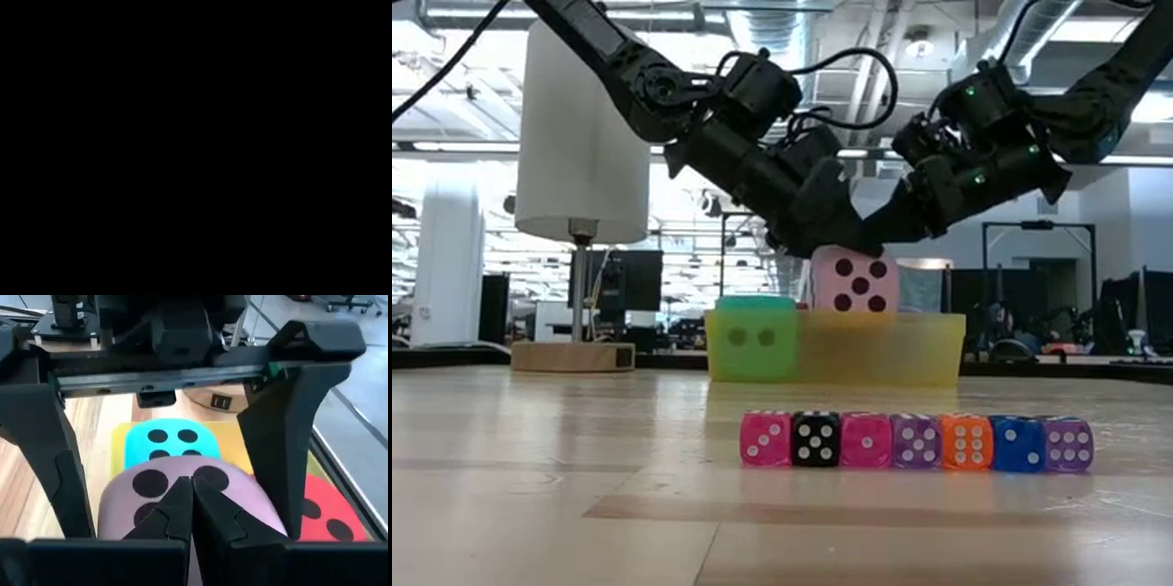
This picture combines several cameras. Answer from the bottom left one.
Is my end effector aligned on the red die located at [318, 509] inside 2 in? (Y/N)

N

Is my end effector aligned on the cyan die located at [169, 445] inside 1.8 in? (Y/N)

Y

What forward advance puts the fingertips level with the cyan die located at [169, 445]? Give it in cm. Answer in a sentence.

The fingertips would draw even with the cyan die located at [169, 445] after a forward move of 10.2 cm.

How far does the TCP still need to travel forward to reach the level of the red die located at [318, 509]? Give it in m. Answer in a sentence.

The axial distance from the jaws to the red die located at [318, 509] is 0.057 m.

